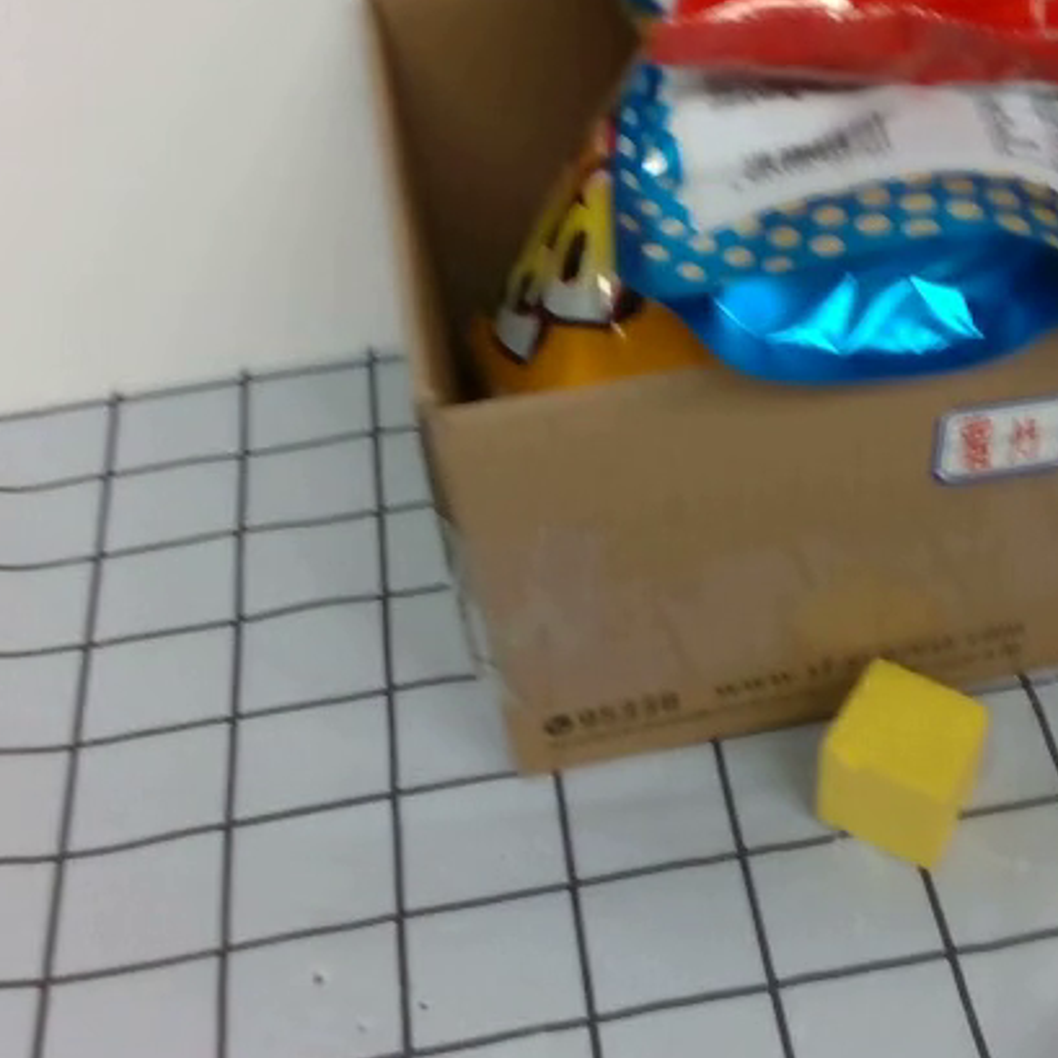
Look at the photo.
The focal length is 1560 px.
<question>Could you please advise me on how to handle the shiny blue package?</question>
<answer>Please grip it gently by an edge so that you don't crush or tear it.</answer>
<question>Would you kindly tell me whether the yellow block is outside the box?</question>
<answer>Yes, it is outside.</answer>
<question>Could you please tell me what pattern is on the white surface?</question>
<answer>It has a grid of dark lines.</answer>
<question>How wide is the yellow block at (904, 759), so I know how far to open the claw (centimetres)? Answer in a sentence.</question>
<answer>For the yellow block at (904, 759), the width is 4.3 centimetres.</answer>
